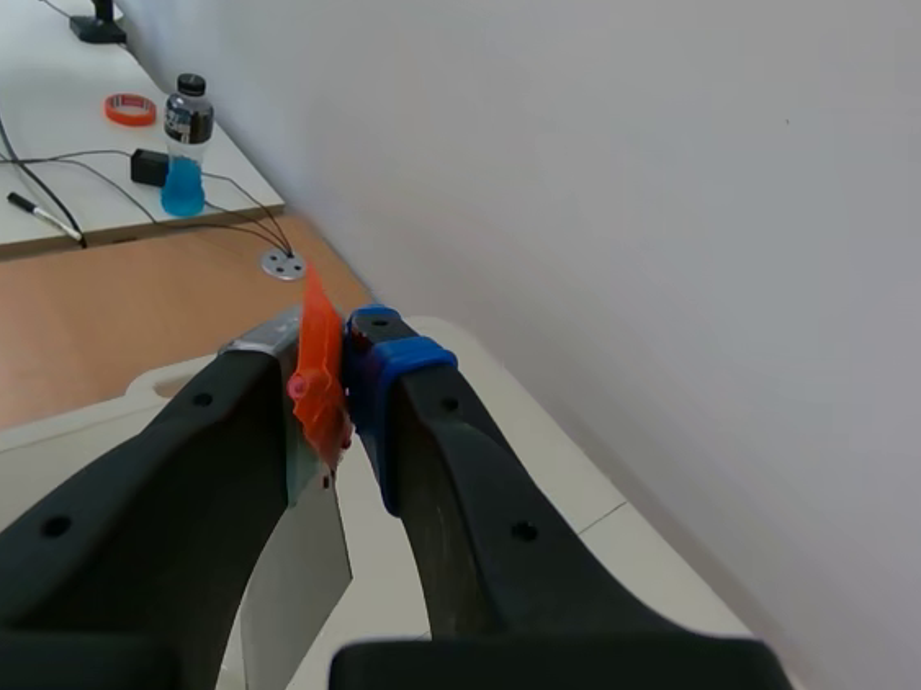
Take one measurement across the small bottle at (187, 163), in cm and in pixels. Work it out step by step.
Physical span ≈ 22.5 cm
Opposite edges: (185, 216), (191, 74)
Span in pixels = √((191 − 185)² + (216 − 74)²) = 142 px
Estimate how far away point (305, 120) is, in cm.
105.5
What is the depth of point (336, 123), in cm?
99.1
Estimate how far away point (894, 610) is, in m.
0.54
